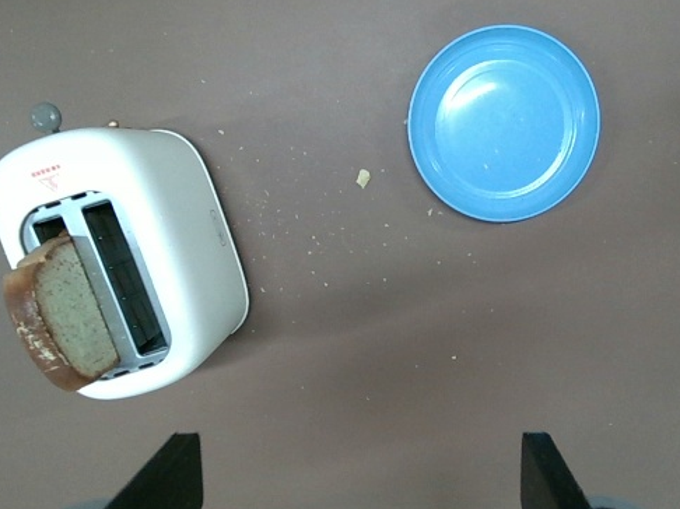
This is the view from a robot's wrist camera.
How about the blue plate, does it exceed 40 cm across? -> No.
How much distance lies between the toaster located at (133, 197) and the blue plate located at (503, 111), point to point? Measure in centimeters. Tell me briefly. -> Looks like 36.4 cm.
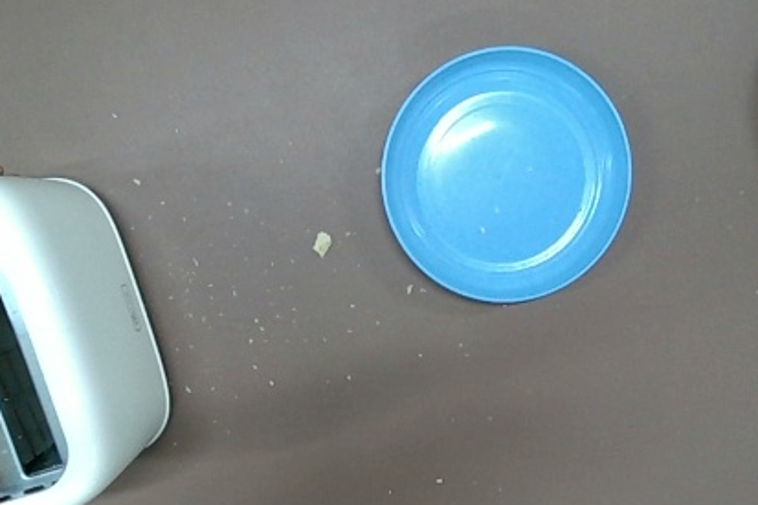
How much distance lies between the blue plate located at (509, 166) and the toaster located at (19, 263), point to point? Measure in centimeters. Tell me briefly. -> Looks like 36.6 cm.
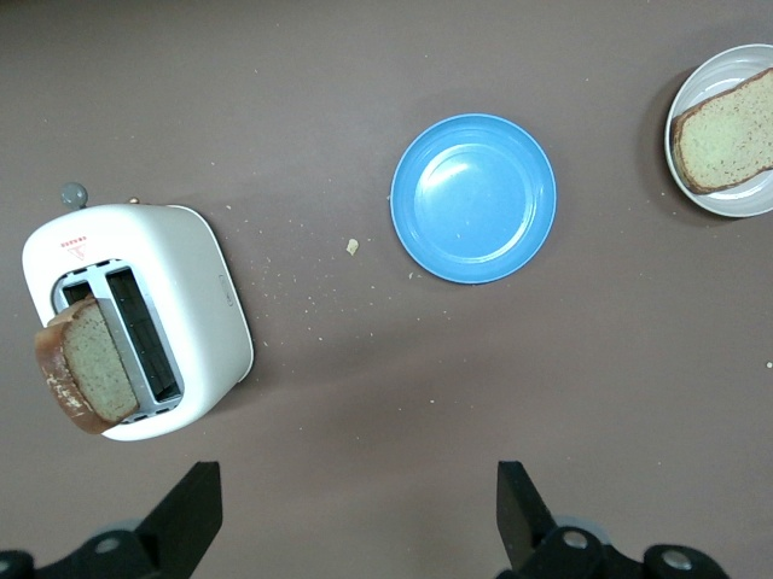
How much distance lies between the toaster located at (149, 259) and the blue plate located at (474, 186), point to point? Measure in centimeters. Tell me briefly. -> Looks like 36.5 cm.
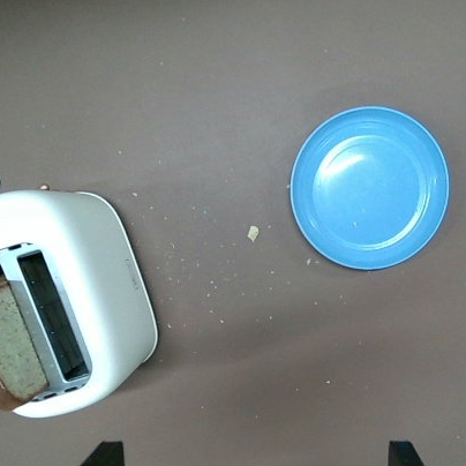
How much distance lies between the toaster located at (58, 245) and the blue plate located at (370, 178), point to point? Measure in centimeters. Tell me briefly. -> Looks like 36.7 cm.
